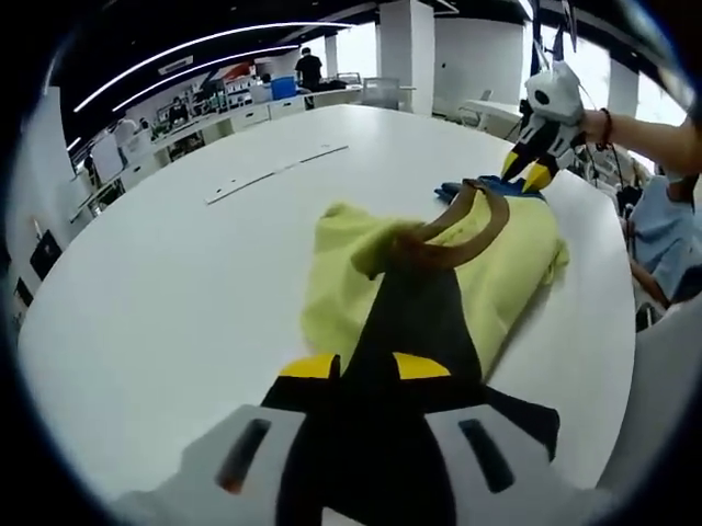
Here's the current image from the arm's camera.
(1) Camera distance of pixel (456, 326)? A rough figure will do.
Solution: Around 13 centimetres
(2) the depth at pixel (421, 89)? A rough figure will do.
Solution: Around 331 centimetres
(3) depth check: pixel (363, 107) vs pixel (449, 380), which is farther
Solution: Pixel (363, 107)
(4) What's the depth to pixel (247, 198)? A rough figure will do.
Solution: Around 32 centimetres
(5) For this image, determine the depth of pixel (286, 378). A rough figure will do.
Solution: Around 8 centimetres
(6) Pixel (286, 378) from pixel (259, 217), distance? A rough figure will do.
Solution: Around 24 centimetres
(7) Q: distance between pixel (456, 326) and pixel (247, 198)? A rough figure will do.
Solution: Around 33 centimetres
